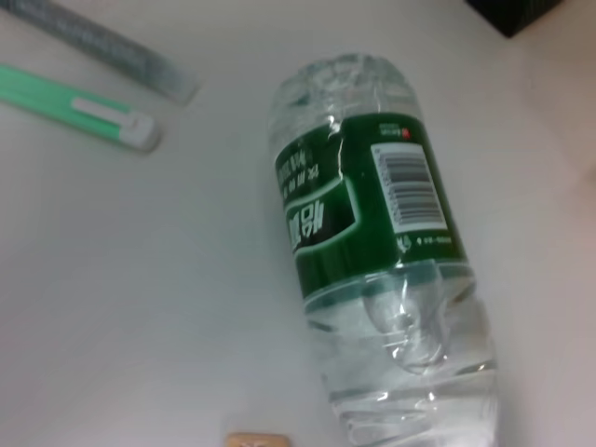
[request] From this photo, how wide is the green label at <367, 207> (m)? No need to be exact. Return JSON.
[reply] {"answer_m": 0.05}
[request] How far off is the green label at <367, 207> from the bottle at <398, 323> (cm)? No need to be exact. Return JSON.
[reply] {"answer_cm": 4}
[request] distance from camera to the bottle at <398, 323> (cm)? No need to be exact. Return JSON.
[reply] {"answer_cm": 17}
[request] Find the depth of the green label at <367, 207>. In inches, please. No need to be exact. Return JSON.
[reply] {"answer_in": 7}
